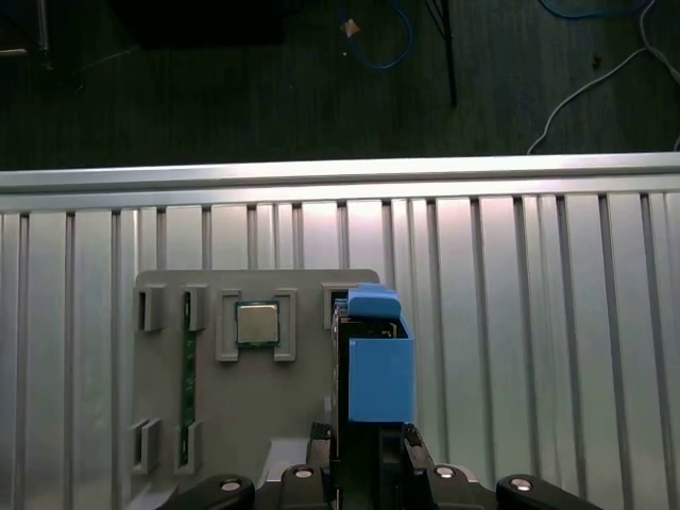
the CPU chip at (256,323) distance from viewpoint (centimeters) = 34.0
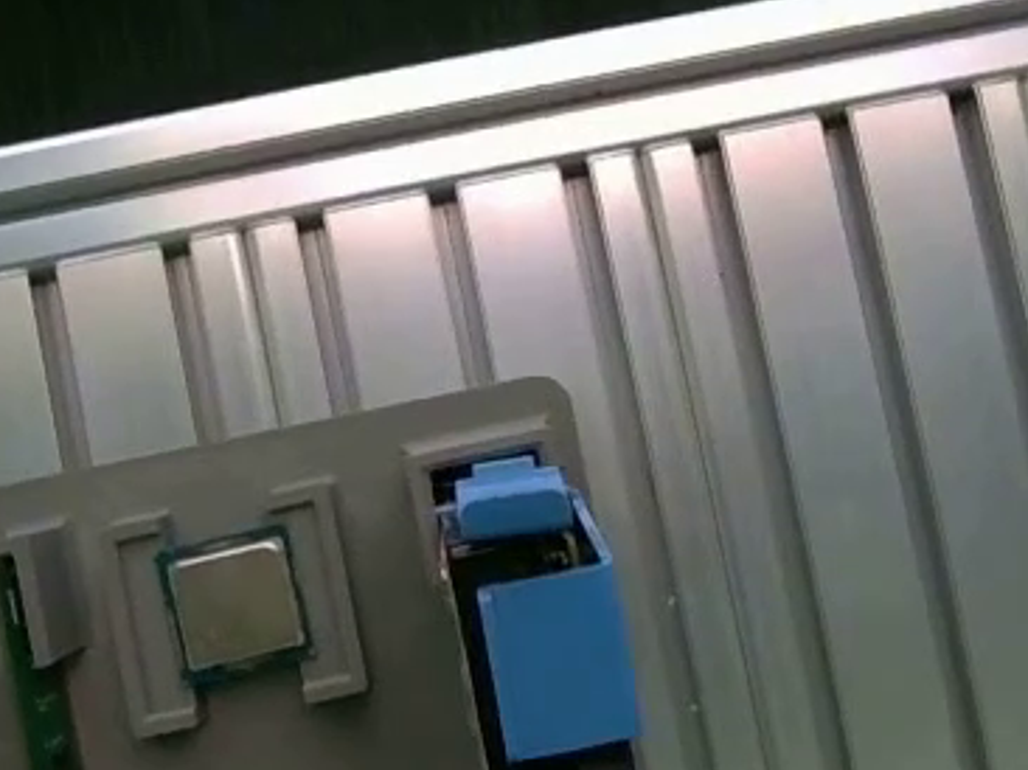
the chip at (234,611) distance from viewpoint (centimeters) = 29.8
